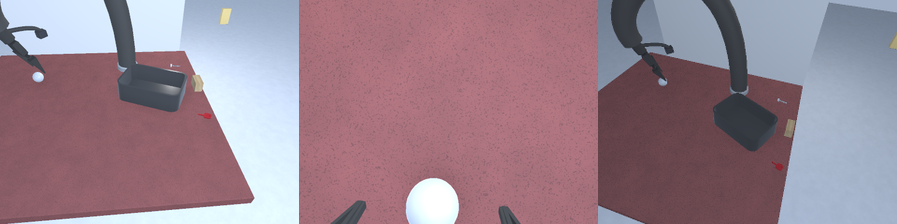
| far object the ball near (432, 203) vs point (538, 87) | Point (538, 87). |
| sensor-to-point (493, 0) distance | 0.171 metres. |
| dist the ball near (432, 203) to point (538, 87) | 0.130 metres. |
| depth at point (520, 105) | 0.164 metres. |
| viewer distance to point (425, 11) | 0.171 metres. |
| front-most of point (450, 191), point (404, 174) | Point (450, 191). |
